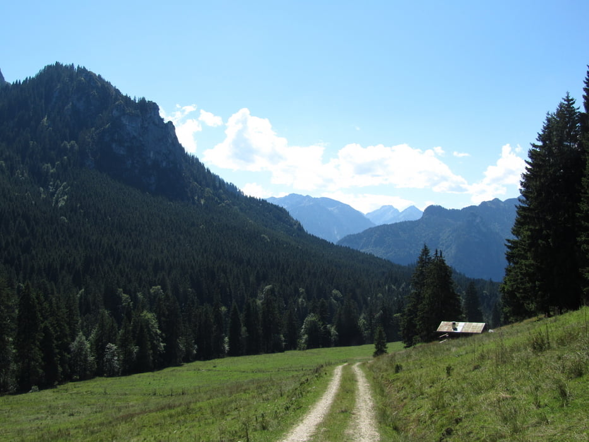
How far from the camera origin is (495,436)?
941 cm

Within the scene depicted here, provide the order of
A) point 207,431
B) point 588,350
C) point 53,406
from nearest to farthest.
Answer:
point 588,350 → point 207,431 → point 53,406

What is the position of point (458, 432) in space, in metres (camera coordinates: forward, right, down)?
(10.84, 4.82, 6.22)

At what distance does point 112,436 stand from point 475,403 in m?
20.2

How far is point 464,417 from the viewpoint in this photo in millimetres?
11609

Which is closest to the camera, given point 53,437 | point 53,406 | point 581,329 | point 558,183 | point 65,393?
point 581,329

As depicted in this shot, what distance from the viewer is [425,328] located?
49688 millimetres

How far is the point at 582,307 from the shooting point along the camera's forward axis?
2302cm

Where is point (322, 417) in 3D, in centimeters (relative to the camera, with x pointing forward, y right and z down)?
(1588, 122, 846)

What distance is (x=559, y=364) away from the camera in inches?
462

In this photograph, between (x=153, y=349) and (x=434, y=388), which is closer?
(x=434, y=388)

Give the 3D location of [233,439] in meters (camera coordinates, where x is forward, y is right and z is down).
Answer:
(14.83, -2.44, 8.76)

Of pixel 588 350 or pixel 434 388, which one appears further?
pixel 434 388

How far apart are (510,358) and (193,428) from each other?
51.7 ft

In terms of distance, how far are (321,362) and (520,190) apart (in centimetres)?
4796

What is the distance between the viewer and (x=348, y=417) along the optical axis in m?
15.7

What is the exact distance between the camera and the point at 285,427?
15109mm

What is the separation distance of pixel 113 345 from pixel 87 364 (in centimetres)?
563

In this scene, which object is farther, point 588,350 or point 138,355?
point 138,355

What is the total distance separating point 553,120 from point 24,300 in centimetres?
7536

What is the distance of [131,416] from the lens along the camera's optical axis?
91.8 feet

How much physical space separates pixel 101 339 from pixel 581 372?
8259cm

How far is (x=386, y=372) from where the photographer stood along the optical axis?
27141 mm
